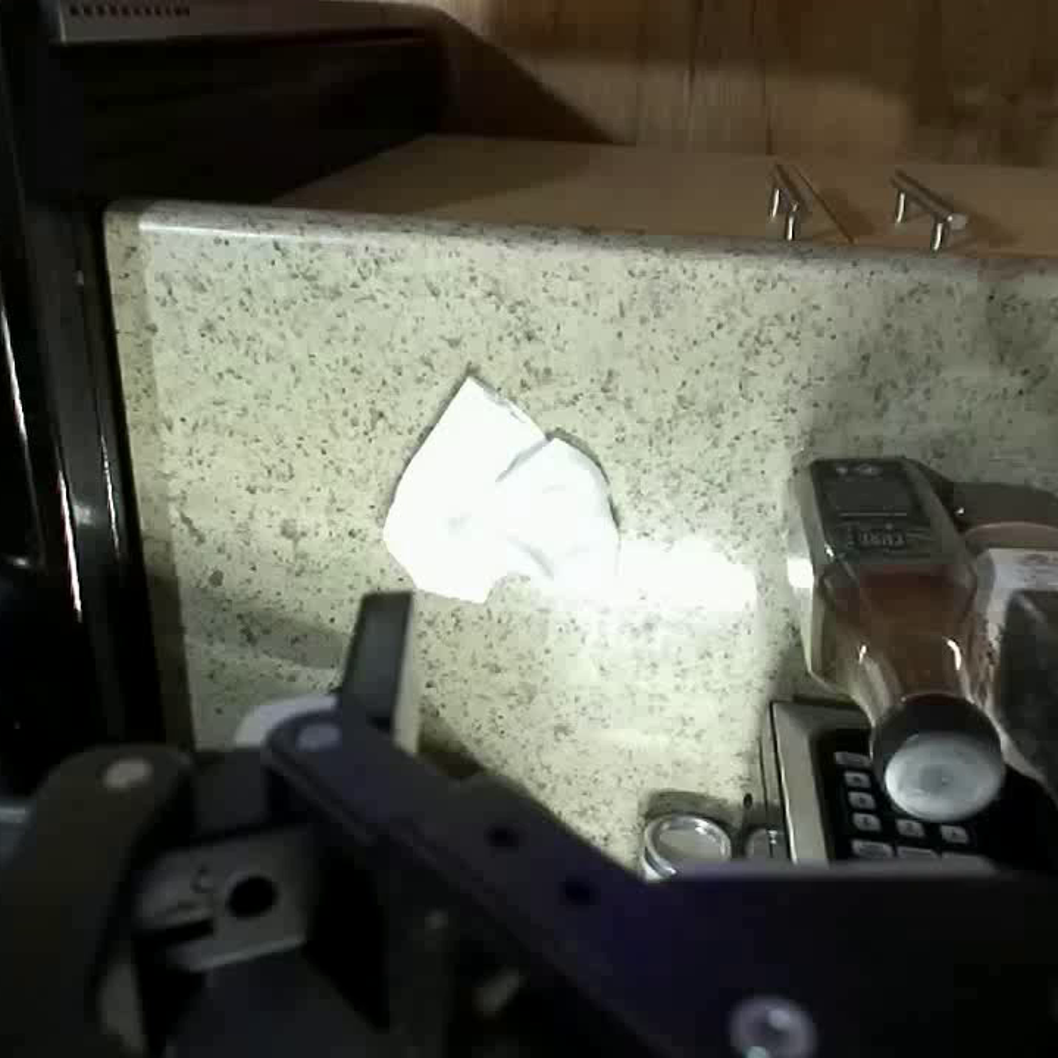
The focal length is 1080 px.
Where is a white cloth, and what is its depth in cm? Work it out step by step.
Location: (503, 497)
Endpoints: (411, 460), (603, 588)
Apparent size = sqrt((603 - 411)^2 + (588 - 460)^2) = 231 px
Actual size ≈ 12.3 cm
Distance = focal length * actual size / apparent size = 1080 * 12.3 / 231 = 57.5 cm
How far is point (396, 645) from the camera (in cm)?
14.0
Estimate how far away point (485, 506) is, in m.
0.565
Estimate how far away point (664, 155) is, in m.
1.178
